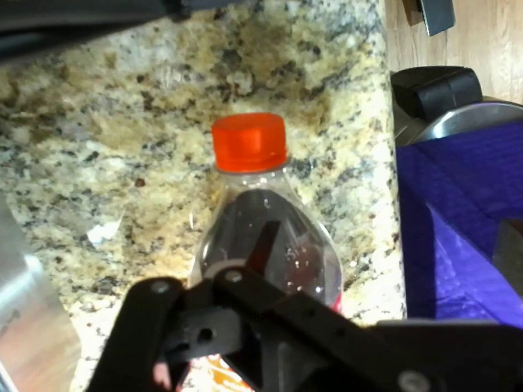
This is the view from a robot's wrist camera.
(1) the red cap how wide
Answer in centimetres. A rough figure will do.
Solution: 3
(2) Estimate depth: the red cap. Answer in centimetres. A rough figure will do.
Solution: 15
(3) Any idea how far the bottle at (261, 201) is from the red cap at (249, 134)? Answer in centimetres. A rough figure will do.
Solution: 3
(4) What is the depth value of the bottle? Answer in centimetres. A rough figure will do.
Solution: 16
